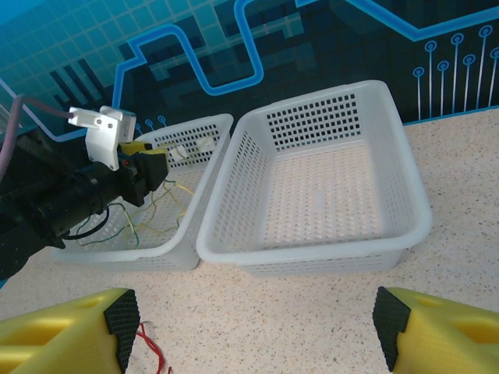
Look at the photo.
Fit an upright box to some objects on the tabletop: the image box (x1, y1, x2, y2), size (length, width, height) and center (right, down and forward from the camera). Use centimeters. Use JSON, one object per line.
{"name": "white plastic basket", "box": [197, 81, 431, 276], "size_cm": [34.2, 25.9, 10.6], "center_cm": [9.6, -0.9, 46.4]}

